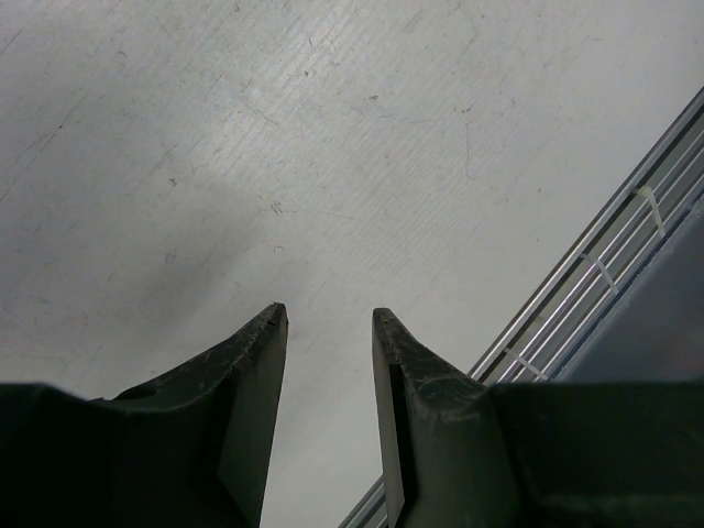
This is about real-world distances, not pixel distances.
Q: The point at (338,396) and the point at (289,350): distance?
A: 5.4 cm
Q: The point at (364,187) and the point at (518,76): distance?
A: 10.7 cm
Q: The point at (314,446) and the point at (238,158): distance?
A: 18.6 cm
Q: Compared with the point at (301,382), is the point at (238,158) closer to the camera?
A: yes
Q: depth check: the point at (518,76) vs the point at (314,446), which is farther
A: the point at (314,446)
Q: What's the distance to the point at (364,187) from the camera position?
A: 21.3 cm
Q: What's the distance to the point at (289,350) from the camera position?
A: 23.2 cm
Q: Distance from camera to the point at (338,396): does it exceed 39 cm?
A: no
